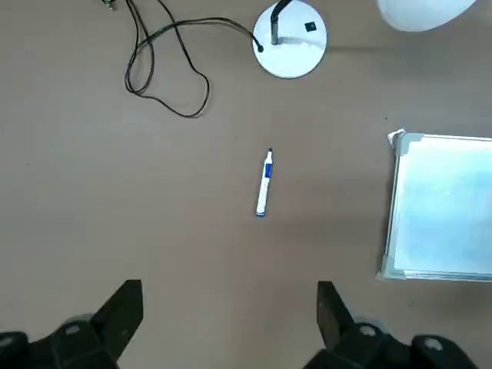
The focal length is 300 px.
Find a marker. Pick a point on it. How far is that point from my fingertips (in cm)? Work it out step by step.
Where the fingertips would meet: at (231, 285), depth ≈ 15.6 cm
Marker: at (269, 161), depth ≈ 59.3 cm
Forward = object depth - fingertip depth = 59.3 - 15.6 = 43.7 cm
Right of the fingertips ≈ 5.2 cm
Down from the fingertips ≈ -10.6 cm
Distance = sqrt(forward^2 + right^2 + down^2) = sqrt(43.7^2 + 5.2^2 + (-10.6)^2) = 45.3 cm
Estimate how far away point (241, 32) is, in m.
0.569
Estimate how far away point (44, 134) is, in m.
0.591
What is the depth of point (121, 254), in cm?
61.9
